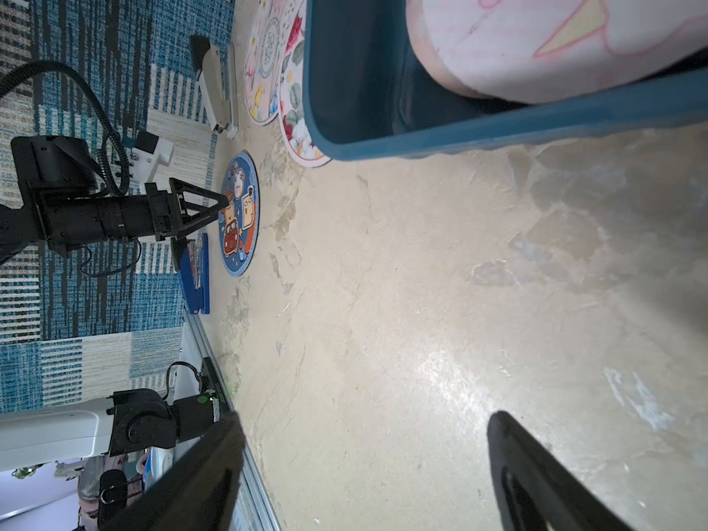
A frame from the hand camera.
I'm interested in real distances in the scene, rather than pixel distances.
range the point at (84, 167) to the point at (639, 303) = 55.6 centimetres
the point at (234, 27) depth estimate = 50.9 centimetres
the point at (121, 311) z-depth = 69.9 centimetres
farther of the point at (116, 207) and the point at (639, 303) = the point at (116, 207)
distance the point at (234, 27) to the point at (22, 321) = 65.7 centimetres
